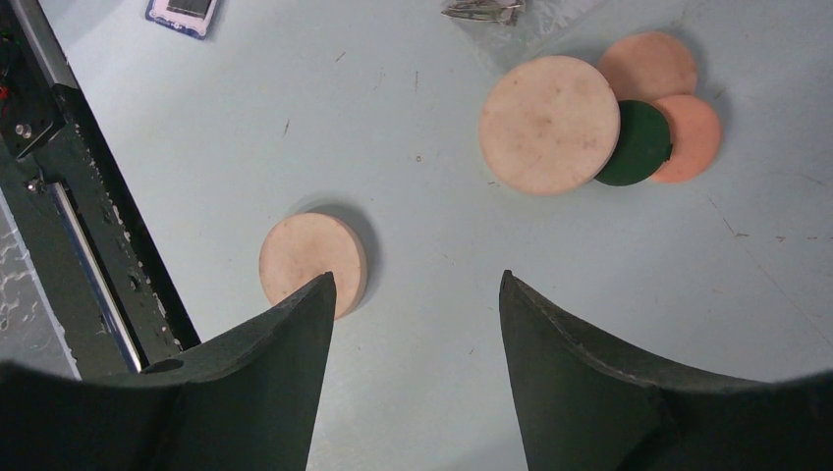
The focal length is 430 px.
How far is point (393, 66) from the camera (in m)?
0.318
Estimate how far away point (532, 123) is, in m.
0.273
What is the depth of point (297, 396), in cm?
10.3
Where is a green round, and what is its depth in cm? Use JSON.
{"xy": [643, 146], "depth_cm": 25.3}
